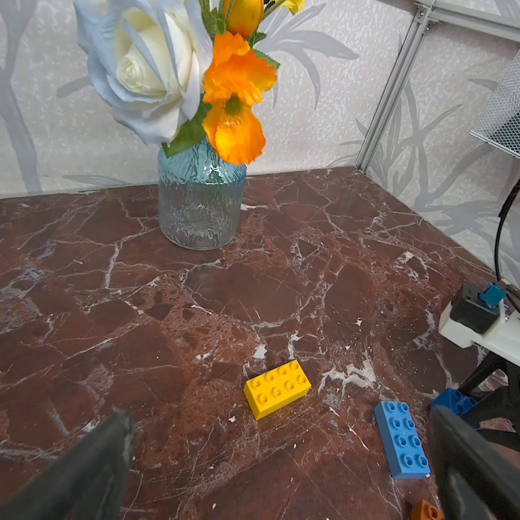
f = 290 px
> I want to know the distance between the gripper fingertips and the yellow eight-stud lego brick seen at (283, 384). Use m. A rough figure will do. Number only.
0.23
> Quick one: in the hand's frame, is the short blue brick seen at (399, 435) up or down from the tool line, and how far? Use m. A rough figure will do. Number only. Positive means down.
0.20
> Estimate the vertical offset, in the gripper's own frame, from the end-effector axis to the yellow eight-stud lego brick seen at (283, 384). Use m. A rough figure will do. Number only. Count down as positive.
0.16
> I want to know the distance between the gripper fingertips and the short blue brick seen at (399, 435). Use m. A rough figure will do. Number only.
0.26
